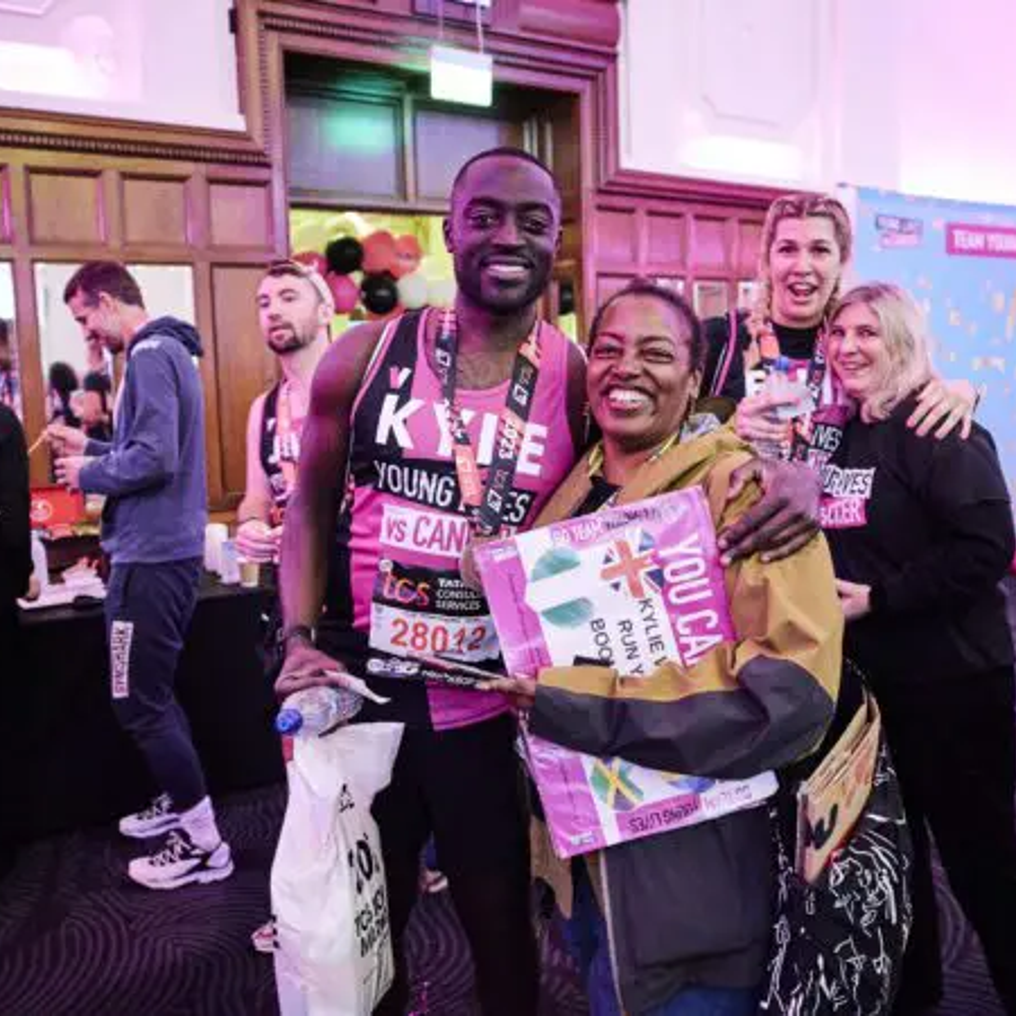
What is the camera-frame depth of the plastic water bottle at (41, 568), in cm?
361.9
